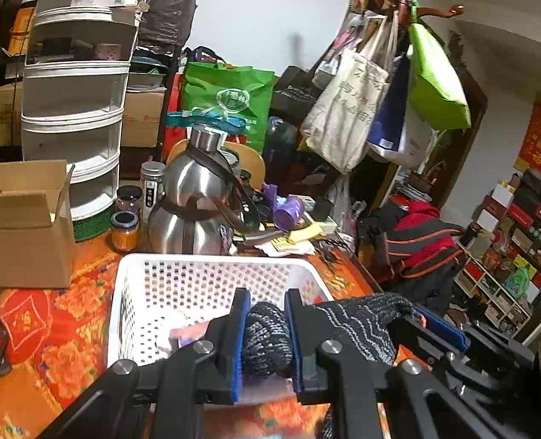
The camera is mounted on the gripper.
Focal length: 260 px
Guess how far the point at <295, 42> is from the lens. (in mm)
I'd say 1219 mm.

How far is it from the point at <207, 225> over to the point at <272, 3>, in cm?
Roughly 132 cm in a straight line.

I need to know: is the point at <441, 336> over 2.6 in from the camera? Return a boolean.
True

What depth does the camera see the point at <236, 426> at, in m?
About 0.28 m from the camera.

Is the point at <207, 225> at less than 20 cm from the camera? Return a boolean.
False

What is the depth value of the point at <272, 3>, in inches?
41 in, roughly.

